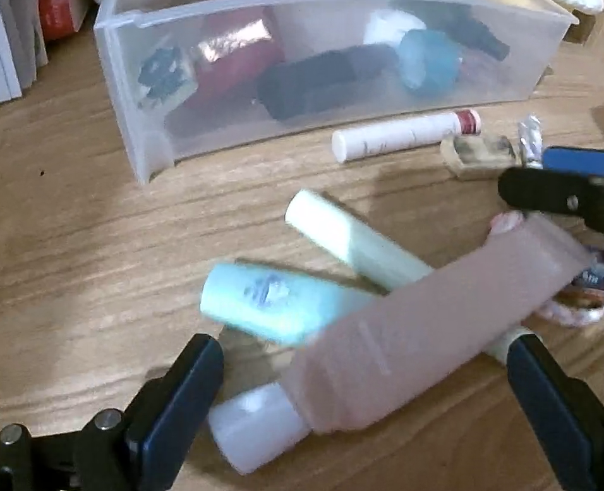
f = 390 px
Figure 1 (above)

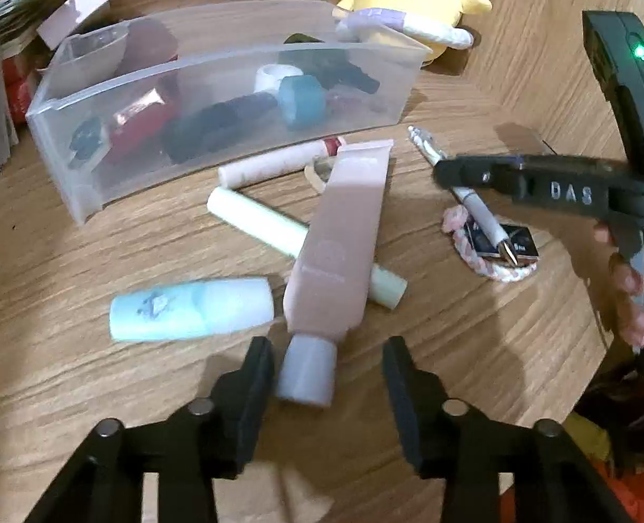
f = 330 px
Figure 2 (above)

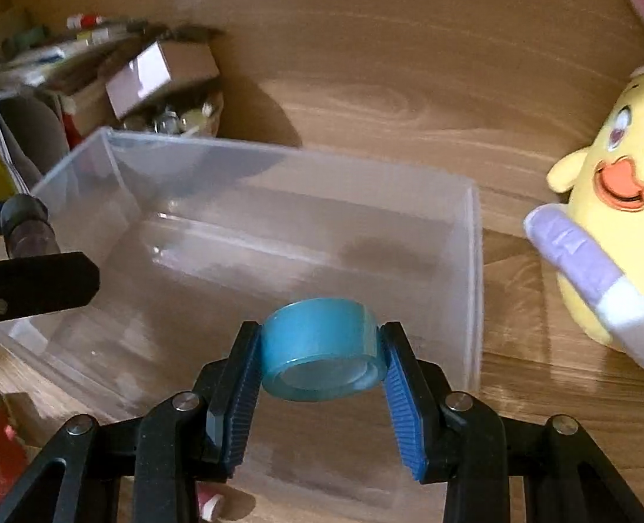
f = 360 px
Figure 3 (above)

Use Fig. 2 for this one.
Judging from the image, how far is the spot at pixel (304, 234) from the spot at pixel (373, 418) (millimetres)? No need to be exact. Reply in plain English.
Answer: The vector from the spot at pixel (304, 234) to the spot at pixel (373, 418) has a length of 89 mm.
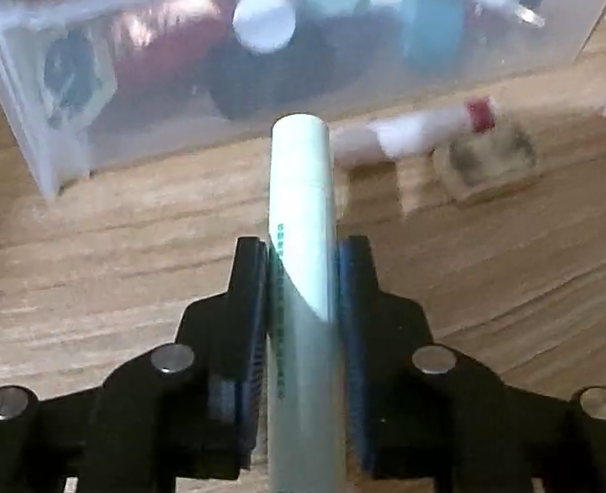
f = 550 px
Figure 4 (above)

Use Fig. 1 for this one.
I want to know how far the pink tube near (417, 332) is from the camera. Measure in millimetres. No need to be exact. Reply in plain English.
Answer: Along the camera's viewing axis, the pink tube near (417, 332) is 111 mm out.
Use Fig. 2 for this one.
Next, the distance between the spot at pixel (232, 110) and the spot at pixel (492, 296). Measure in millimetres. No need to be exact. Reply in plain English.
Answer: The Euclidean distance from the spot at pixel (232, 110) to the spot at pixel (492, 296) measures 180 mm.
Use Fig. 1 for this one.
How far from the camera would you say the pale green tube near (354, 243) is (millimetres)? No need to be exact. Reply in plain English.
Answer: The z-distance from the camera to the pale green tube near (354, 243) is 138 mm.
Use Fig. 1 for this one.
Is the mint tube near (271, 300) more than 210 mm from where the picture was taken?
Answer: No.
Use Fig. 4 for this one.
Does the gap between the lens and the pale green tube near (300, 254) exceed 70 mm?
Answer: Yes.
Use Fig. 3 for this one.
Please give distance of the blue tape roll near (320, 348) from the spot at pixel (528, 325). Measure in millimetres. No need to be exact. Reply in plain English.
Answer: The distance separating the blue tape roll near (320, 348) and the spot at pixel (528, 325) is roughly 172 mm.
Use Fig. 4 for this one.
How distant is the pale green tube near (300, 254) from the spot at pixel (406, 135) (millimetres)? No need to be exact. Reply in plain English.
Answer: distance from the spot at pixel (406, 135) to the pale green tube near (300, 254) is roughly 92 mm
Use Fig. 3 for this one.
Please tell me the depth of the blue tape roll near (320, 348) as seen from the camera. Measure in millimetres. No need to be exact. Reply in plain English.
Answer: The blue tape roll near (320, 348) lies at roughly 98 mm from the camera.
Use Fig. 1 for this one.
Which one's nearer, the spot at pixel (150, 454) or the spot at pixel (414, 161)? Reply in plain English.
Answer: In the depth comparison of the spot at pixel (150, 454) and the spot at pixel (414, 161), the closer one is the spot at pixel (150, 454).
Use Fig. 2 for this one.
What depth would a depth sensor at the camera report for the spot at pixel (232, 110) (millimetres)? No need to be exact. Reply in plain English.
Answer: Measured from the camera, the spot at pixel (232, 110) is 165 mm away.
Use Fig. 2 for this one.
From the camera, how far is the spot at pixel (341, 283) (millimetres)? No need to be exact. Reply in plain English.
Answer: From where the picture was taken, the spot at pixel (341, 283) is about 126 mm away.
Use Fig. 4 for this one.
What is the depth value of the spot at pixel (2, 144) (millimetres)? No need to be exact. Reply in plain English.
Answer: Relative to the camera, the spot at pixel (2, 144) sits at a depth of 191 mm.
